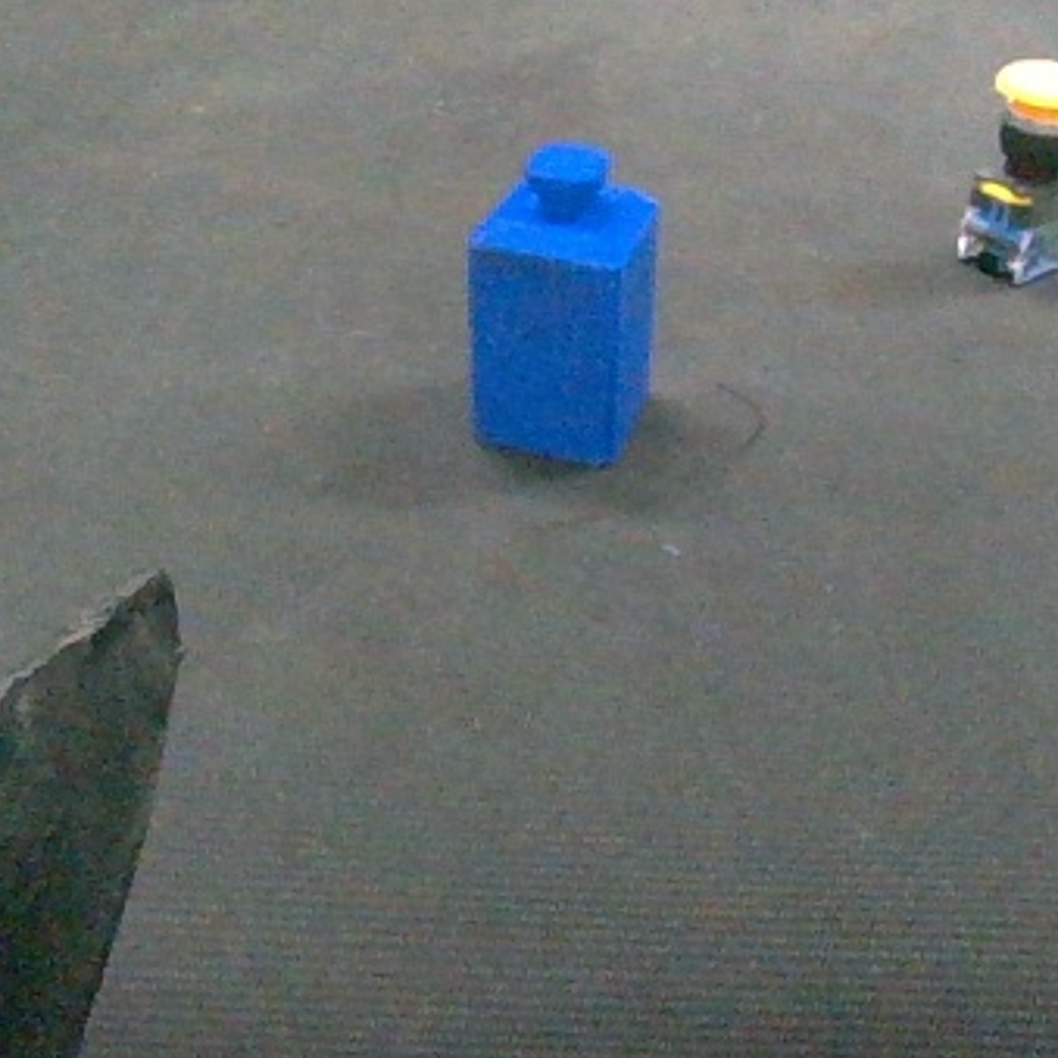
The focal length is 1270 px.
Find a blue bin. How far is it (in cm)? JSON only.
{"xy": [563, 263], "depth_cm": 35.2}
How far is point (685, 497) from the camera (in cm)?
37.7
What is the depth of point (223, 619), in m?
0.33
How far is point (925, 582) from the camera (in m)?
0.35
